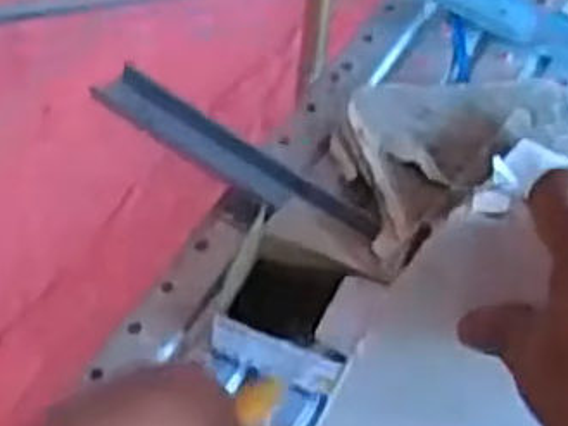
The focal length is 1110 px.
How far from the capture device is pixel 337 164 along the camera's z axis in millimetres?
1064

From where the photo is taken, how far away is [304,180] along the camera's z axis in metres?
1.05

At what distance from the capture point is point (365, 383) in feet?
2.87

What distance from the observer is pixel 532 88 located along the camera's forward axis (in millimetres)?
1139

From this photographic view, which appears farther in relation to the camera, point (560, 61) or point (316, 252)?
point (560, 61)

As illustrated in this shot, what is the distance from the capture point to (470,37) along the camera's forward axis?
1.19m

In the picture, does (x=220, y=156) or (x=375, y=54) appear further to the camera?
(x=375, y=54)

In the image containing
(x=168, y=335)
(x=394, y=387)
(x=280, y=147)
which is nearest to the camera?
(x=394, y=387)

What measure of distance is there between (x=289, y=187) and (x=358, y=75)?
171mm

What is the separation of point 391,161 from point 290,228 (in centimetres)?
16.2

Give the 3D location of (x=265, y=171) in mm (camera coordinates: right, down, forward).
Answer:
(-18, -39, 1045)

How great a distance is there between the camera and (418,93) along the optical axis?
3.686 feet

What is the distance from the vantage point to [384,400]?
2.863 ft

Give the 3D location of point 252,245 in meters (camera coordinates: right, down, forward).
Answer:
(-0.026, 0.027, 0.912)

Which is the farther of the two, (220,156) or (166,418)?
(220,156)

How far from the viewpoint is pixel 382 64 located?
1150 millimetres

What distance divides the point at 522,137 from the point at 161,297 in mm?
369

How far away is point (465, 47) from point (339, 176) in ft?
0.77

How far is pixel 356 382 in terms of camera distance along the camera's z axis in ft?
2.87

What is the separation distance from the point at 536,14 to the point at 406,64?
161 millimetres

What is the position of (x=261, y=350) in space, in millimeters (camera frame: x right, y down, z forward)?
(-18, 112, 905)

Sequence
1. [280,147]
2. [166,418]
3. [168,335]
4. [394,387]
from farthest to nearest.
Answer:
[280,147]
[168,335]
[394,387]
[166,418]

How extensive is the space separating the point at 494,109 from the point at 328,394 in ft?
1.20
